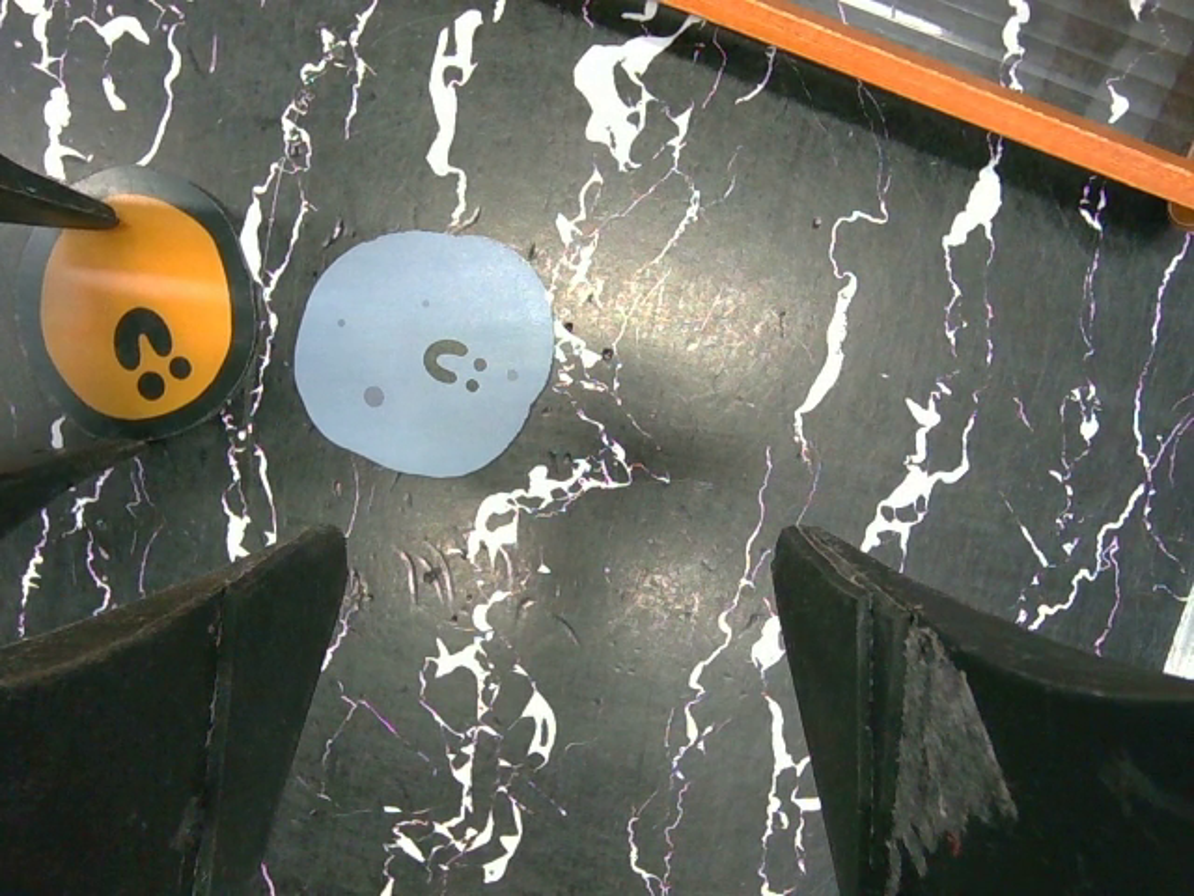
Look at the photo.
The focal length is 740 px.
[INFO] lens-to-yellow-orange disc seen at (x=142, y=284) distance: 24.5 centimetres
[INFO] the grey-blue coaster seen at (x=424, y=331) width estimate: 8.6 centimetres
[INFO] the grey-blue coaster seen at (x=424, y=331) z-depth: 24.7 centimetres
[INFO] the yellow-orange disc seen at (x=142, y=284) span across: 6.5 centimetres
